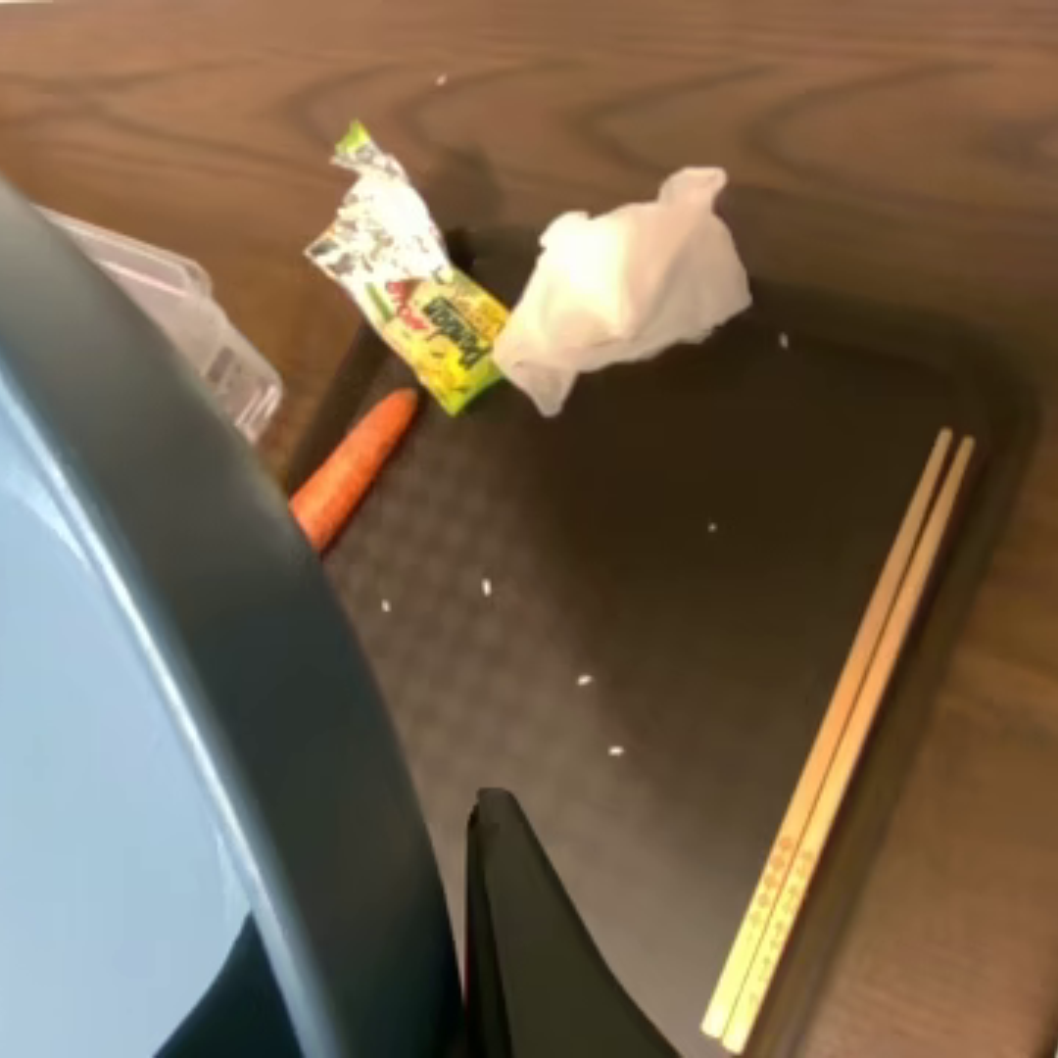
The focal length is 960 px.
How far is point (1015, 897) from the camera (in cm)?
31.1
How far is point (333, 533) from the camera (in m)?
0.455
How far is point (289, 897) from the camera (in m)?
0.056
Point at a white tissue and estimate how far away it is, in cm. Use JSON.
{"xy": [642, 280], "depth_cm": 42.1}
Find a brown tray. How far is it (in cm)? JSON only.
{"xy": [759, 439], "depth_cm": 39.7}
